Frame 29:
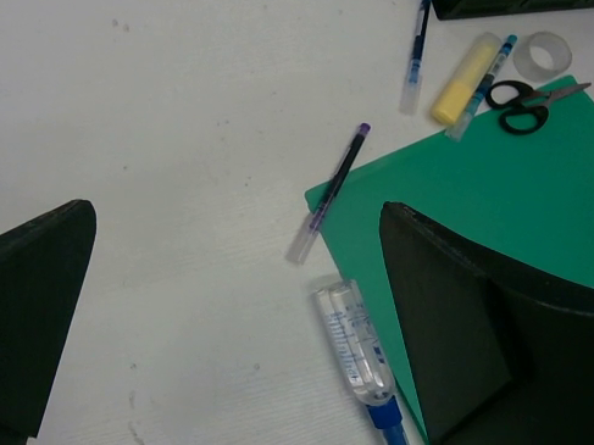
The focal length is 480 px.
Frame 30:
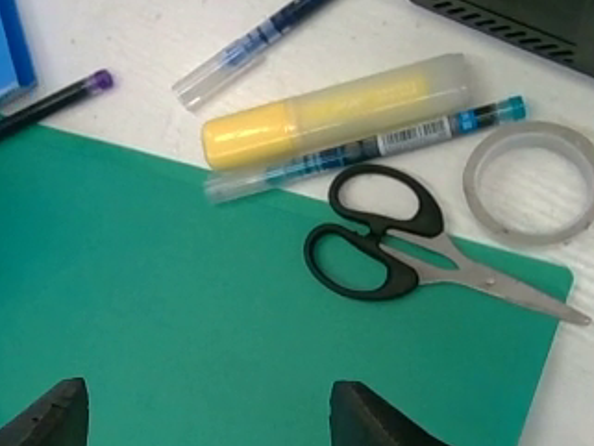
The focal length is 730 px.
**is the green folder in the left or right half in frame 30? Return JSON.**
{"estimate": "left"}

